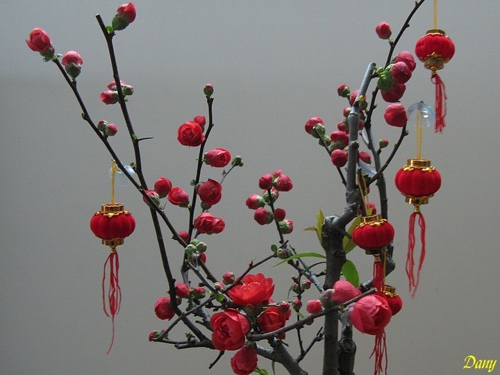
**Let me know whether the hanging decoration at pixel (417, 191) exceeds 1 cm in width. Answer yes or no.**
Yes.

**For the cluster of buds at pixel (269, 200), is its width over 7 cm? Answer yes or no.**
No.

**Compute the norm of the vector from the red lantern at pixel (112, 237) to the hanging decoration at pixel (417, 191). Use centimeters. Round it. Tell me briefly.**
About 23 cm, straight-line.

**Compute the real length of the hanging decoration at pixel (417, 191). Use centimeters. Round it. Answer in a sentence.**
I'd guess 14 cm.

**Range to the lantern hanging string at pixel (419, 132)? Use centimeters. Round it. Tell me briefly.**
Roughly 62 cm.

